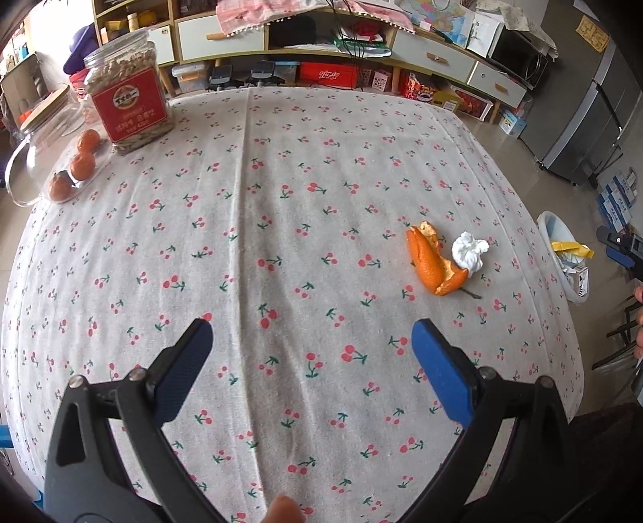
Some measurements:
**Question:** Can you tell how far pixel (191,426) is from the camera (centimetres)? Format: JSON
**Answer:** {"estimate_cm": 12.0}

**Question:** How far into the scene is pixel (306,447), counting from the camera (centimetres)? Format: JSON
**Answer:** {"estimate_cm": 12.5}

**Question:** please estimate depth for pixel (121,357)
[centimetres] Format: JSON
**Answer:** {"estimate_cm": 13.3}

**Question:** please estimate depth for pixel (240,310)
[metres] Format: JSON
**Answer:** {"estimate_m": 0.164}

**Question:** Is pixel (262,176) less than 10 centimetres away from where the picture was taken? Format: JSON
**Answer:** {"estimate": false}

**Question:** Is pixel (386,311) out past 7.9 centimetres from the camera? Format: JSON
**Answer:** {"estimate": true}

